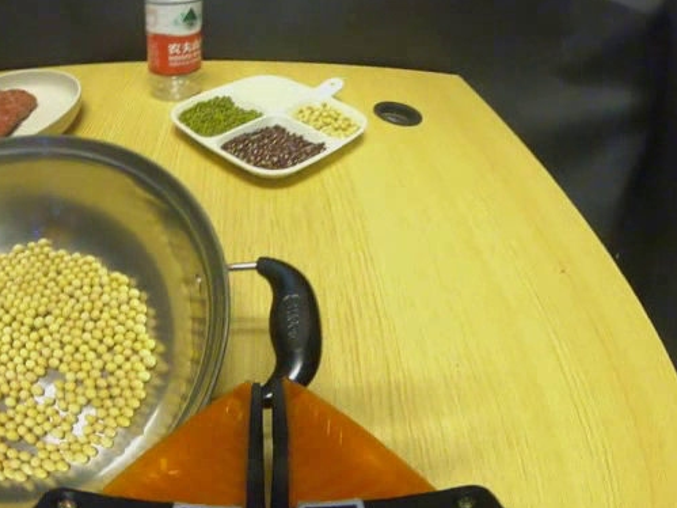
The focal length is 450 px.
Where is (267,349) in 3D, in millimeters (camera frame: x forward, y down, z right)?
(243, 63, -39)

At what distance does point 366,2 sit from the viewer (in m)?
0.49

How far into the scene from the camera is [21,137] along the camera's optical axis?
0.722ft

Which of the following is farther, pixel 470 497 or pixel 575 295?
pixel 575 295

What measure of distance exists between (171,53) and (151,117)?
8.2cm

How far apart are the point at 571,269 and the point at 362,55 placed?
1.403 feet

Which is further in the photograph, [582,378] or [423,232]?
[423,232]

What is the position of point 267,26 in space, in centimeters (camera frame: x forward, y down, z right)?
(50.3, -34.3, -8.3)

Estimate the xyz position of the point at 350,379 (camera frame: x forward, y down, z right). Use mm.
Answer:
(238, 80, 9)

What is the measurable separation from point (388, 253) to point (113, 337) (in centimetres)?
19.5

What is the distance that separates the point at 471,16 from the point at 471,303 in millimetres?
477

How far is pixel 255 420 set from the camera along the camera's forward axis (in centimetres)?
11.9

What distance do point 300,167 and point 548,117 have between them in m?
0.51

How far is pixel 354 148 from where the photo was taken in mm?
405

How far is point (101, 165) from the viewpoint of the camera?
22.9 cm

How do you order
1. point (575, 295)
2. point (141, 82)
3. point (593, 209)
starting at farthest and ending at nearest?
point (593, 209) → point (141, 82) → point (575, 295)

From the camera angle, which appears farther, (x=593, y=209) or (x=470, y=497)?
(x=593, y=209)

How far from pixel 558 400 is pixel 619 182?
0.62m

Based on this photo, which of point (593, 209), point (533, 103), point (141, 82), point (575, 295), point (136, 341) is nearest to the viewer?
point (136, 341)

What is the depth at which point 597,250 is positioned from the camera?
353mm

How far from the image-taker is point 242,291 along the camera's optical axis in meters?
0.27

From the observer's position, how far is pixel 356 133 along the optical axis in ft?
1.29

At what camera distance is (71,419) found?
0.585 feet
